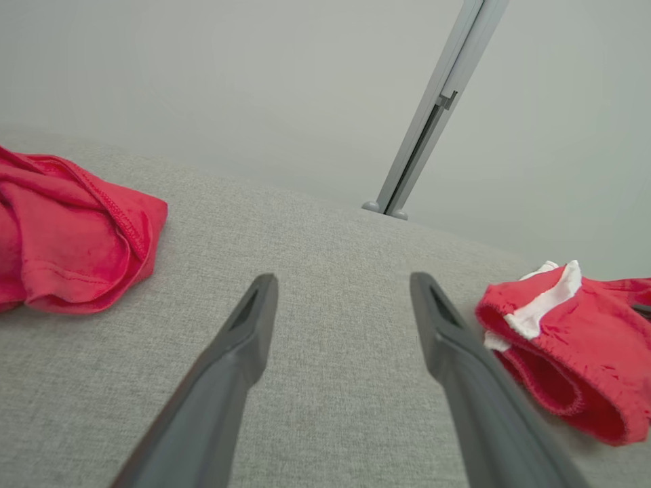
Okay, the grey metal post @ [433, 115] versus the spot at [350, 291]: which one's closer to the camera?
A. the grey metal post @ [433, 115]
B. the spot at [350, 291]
B. the spot at [350, 291]
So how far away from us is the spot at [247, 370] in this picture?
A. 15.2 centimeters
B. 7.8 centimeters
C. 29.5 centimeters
B. 7.8 centimeters
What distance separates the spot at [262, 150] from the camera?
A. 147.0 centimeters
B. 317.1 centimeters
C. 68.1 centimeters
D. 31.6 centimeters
C. 68.1 centimeters
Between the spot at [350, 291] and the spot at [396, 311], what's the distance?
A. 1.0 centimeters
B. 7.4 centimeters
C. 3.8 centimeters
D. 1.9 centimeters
C. 3.8 centimeters
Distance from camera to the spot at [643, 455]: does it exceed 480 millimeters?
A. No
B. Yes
A. No
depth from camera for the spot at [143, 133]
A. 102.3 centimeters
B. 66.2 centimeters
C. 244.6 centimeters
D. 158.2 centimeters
B. 66.2 centimeters
